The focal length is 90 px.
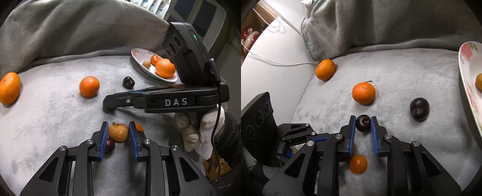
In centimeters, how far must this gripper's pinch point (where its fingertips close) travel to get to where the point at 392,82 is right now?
7.5

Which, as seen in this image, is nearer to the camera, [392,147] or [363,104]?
[392,147]

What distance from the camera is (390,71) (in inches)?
6.21

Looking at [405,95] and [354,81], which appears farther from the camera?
[354,81]

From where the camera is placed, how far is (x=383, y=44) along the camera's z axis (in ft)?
0.667

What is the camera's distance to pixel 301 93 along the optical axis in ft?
1.221

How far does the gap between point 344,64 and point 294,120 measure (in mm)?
310

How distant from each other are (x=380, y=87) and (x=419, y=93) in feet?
0.220

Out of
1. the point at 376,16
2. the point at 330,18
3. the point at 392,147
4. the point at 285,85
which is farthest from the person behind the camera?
the point at 285,85

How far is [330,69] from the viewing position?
10.20 inches

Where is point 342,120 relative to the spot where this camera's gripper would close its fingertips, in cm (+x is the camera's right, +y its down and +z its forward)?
(-3.8, 1.1, 3.7)

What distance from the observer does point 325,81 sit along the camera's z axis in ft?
0.945

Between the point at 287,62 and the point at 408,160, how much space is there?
48.6 centimetres

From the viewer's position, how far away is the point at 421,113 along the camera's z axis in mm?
86

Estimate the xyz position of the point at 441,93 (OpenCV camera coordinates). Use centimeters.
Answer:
(10.8, -0.2, 9.1)

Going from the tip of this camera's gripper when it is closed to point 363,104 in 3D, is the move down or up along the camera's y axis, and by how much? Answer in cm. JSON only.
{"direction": "up", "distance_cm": 2.0}

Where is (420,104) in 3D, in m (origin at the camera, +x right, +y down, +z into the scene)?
(0.065, 0.010, 0.088)

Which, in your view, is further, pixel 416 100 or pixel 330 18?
pixel 330 18

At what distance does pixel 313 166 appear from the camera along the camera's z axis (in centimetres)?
4.8

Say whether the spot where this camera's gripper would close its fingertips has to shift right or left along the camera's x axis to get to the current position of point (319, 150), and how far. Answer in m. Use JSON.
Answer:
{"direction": "left", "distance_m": 0.038}

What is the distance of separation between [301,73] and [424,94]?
458mm

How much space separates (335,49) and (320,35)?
3.12 inches

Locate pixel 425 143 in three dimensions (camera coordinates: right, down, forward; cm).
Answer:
(7.3, 5.6, 7.8)

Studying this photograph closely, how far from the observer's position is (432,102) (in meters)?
0.096

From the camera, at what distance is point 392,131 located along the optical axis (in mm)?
109

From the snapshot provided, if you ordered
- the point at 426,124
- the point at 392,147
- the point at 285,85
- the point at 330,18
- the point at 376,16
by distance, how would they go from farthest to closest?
1. the point at 285,85
2. the point at 330,18
3. the point at 376,16
4. the point at 426,124
5. the point at 392,147

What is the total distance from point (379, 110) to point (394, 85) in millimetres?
45
